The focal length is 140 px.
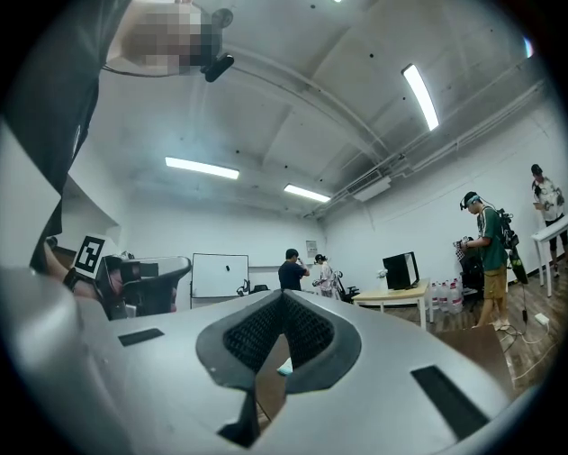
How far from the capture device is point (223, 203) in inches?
138.20

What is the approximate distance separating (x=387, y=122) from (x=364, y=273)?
3707 millimetres

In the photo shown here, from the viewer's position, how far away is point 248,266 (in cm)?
332.4

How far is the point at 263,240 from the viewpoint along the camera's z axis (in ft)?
12.30

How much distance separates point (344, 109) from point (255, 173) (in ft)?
7.45

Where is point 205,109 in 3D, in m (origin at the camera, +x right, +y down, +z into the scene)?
(-1.248, -1.881, 1.569)

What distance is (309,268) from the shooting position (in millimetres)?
4156

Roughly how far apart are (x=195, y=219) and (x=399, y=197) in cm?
506.1

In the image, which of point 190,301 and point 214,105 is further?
point 190,301

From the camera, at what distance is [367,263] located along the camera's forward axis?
335.8 centimetres

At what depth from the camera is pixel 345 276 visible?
3.95 meters

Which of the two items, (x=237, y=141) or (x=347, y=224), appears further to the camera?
(x=347, y=224)

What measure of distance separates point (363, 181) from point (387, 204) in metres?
0.94

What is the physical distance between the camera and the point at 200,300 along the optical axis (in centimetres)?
244.7

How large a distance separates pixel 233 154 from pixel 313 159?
5.683ft

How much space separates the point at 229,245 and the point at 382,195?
13.801 ft

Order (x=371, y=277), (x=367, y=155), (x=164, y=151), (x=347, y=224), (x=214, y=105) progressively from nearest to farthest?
1. (x=214, y=105)
2. (x=164, y=151)
3. (x=367, y=155)
4. (x=371, y=277)
5. (x=347, y=224)

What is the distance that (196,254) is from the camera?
2643mm

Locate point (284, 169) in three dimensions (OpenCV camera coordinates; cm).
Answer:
(0.1, -135.9, 305.4)

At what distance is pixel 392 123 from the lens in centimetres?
190.8

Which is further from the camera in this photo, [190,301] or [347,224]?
[347,224]

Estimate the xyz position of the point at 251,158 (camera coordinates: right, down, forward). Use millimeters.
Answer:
(-684, -1465, 2643)

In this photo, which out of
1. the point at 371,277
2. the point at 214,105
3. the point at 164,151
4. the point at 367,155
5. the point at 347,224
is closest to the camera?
the point at 214,105
